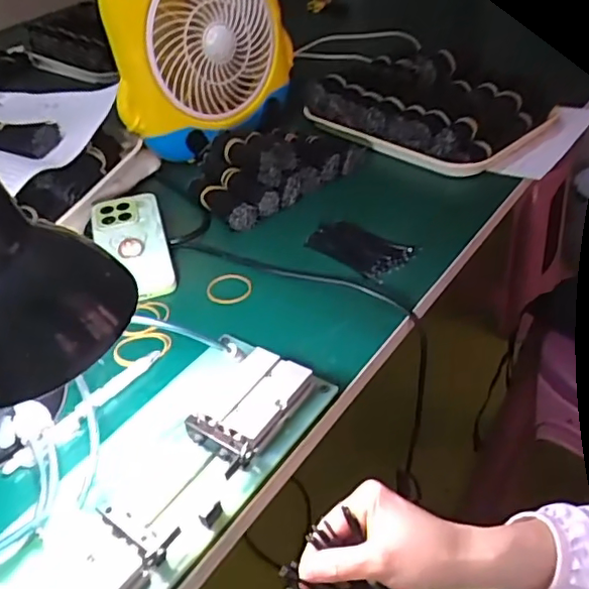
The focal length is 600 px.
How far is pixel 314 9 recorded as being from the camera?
1.308 meters

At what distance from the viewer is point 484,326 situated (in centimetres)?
135.8

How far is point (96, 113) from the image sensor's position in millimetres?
738

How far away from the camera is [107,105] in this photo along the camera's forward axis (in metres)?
0.734

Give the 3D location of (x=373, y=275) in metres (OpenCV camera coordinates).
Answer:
(0.077, -0.018, 0.589)

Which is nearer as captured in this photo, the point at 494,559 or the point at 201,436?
the point at 494,559

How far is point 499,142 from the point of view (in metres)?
0.721

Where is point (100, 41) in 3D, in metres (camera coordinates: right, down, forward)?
(-0.326, -0.425, 1.017)

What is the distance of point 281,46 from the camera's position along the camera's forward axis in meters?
0.835

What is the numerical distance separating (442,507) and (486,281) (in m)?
0.473

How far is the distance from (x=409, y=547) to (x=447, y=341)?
1004 millimetres

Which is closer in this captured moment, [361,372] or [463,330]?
[361,372]

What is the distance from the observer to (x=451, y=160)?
711mm

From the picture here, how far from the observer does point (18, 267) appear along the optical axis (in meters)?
0.303

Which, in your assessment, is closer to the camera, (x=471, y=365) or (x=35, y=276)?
(x=35, y=276)

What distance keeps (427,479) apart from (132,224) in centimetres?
80.8

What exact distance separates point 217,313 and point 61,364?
247 millimetres

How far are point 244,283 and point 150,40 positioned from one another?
0.329 m

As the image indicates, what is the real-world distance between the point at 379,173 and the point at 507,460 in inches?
20.87

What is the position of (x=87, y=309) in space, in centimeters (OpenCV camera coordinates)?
(-11.5, 0.8, 33.5)

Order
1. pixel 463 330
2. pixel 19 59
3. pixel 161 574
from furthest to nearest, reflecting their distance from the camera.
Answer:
pixel 463 330 → pixel 19 59 → pixel 161 574

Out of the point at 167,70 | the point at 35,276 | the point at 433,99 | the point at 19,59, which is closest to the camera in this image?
the point at 35,276

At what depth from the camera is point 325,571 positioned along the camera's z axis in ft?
1.257
